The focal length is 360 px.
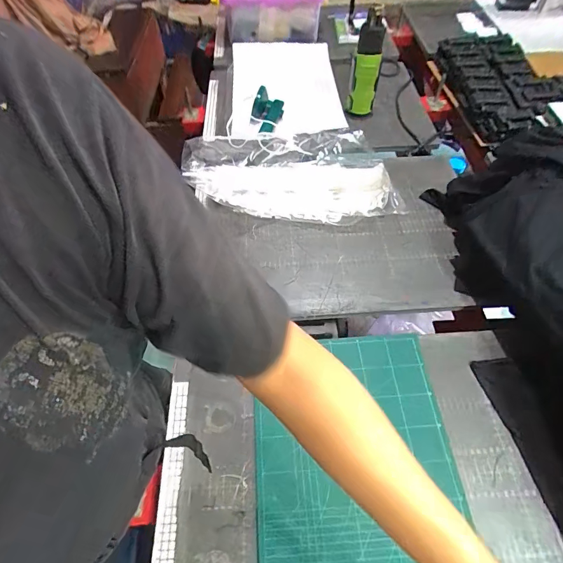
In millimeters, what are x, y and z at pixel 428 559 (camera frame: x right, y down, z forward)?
(119, 226, 293)

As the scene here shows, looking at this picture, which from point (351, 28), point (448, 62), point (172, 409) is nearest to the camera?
point (172, 409)

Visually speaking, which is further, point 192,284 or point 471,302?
point 471,302

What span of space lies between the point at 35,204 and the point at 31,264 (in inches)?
1.10

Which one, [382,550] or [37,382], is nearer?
[37,382]

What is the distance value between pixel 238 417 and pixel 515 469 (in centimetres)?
42.7

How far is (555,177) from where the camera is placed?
589mm

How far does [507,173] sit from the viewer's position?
2.237 feet

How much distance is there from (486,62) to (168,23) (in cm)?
179.1

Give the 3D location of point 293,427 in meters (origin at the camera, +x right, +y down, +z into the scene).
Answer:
(0.012, 0.138, 0.339)

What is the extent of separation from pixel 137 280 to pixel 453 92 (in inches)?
46.14

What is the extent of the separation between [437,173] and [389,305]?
0.44 meters

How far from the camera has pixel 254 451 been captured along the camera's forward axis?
0.56m

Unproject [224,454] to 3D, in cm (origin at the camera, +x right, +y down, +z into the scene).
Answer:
(-8.9, 26.9, 56.1)

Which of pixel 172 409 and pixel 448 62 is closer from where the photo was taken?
pixel 172 409

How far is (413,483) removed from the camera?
0.30 meters

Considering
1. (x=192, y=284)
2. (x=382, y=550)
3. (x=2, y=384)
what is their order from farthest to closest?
(x=382, y=550)
(x=192, y=284)
(x=2, y=384)

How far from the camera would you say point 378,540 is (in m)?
0.49

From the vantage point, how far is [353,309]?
2.292 ft

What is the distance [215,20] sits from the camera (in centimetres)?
162.9

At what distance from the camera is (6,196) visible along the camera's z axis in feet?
0.51

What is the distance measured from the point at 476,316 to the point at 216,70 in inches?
44.85

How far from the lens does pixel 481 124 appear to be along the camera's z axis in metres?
0.96
